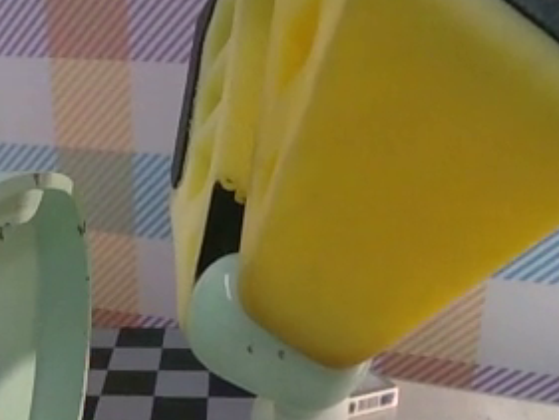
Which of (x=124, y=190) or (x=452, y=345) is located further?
(x=124, y=190)

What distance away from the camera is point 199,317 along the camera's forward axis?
0.279 ft

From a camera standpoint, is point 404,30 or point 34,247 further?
point 34,247

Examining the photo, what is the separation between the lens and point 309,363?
8.1 centimetres

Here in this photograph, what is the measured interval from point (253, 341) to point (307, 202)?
17 mm

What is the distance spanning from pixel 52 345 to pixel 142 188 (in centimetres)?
70.9

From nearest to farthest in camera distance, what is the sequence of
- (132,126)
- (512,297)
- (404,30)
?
(404,30) → (512,297) → (132,126)

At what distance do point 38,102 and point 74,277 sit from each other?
0.748m

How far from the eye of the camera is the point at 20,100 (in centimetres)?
80.6

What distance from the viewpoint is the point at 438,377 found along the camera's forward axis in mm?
762

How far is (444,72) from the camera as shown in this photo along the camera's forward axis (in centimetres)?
7.0

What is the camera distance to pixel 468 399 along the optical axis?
65.9cm

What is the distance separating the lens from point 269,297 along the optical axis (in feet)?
0.252

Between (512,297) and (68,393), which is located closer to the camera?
(68,393)

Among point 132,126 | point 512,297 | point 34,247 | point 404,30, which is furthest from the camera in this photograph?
point 132,126

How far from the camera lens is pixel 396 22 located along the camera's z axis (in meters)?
0.069

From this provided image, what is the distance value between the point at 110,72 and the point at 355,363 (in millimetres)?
730

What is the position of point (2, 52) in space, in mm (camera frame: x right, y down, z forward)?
(-280, -158, 797)

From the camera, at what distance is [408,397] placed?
0.655 meters

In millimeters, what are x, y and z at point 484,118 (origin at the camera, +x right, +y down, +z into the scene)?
(18, -8, 71)

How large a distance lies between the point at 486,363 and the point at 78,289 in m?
0.699

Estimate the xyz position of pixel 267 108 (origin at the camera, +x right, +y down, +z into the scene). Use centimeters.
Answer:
(-0.1, -1.1, 8.6)
